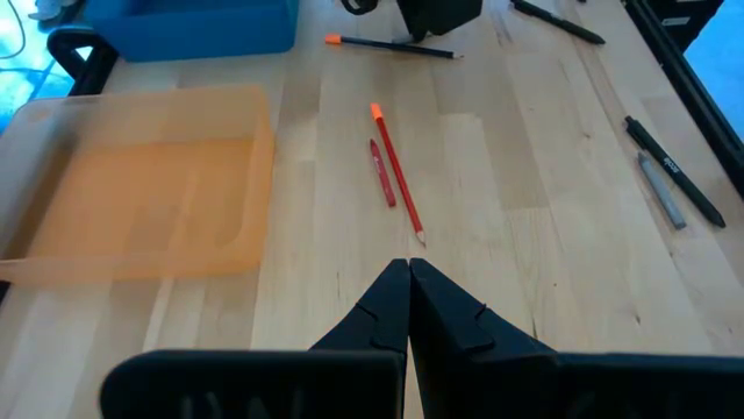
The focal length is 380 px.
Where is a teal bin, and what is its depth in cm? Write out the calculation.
Position in the image: (156, 29)
Edge pixels: (95, 30), (295, 30)
Size in the image = 295 - 95 = 200 px
Real size ≈ 25.2 cm
Depth = focal length * real size / size in the image = 380 * 25.2 / 200 = 47.9 cm
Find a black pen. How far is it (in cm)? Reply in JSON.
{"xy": [634, 128], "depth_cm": 40.6}
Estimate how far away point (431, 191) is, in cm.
38.7
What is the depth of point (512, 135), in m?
0.42
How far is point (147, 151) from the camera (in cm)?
43.3
